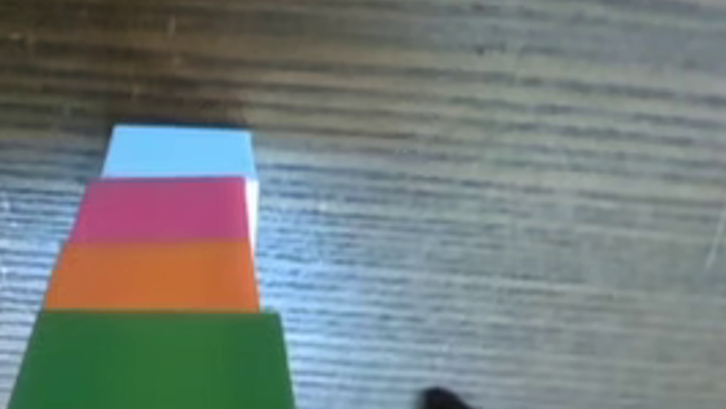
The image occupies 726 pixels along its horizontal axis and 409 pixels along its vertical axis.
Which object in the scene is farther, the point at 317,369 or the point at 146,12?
the point at 317,369

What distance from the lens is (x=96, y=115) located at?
0.530ft

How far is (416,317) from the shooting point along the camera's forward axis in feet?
0.622

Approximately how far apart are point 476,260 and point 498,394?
32mm

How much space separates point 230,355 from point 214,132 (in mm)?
86

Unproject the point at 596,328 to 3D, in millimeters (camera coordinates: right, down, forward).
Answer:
(46, 25, 197)

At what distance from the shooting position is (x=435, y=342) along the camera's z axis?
193 millimetres

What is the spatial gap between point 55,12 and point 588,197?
0.108 metres

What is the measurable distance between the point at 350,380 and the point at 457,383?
0.073 ft

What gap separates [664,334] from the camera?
7.89 inches

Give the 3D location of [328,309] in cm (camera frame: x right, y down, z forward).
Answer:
(-0.8, 2.1, 18.5)

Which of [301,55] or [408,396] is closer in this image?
[301,55]

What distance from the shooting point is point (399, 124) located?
173 millimetres

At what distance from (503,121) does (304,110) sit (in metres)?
0.038

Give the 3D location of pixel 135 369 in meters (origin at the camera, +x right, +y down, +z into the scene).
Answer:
(-0.021, 0.015, 0.080)

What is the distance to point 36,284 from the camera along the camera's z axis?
172mm

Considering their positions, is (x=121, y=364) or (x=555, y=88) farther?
(x=555, y=88)

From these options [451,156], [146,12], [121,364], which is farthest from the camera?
[451,156]

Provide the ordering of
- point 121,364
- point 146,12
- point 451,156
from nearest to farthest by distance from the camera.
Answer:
point 121,364 → point 146,12 → point 451,156

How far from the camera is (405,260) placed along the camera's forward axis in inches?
7.25

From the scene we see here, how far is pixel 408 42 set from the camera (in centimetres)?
16.7

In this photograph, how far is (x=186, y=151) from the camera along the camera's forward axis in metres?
0.153
